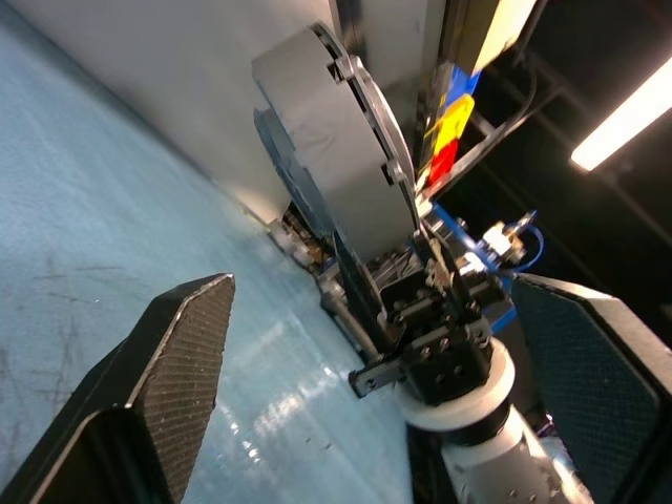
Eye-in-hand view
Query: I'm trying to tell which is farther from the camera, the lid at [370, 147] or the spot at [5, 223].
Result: the spot at [5, 223]
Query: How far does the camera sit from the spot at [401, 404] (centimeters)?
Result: approximately 21.7 centimeters
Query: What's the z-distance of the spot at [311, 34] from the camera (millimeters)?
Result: approximately 136 millimeters
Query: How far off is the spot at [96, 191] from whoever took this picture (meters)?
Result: approximately 0.278 meters
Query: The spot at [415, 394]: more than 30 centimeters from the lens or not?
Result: no
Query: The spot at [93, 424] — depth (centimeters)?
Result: approximately 5.6 centimeters
